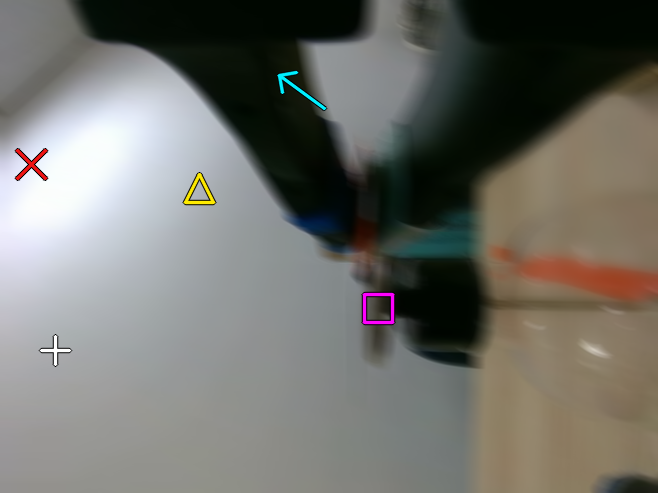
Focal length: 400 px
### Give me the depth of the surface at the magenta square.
Approximately 14.2 centimetres.

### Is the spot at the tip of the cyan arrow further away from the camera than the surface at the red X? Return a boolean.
False

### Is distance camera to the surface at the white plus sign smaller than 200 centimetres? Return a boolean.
True

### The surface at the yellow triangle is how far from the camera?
Approximately 139.4 centimetres.

